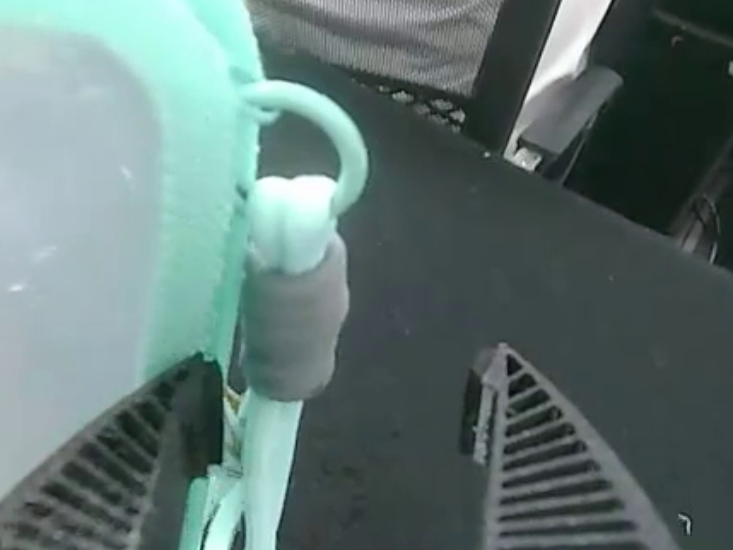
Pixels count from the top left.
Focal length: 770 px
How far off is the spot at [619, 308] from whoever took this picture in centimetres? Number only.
37.2
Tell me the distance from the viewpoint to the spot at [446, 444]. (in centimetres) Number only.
29.9
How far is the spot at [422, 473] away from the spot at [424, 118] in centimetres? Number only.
22.8
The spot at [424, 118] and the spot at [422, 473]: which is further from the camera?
spot at [424, 118]
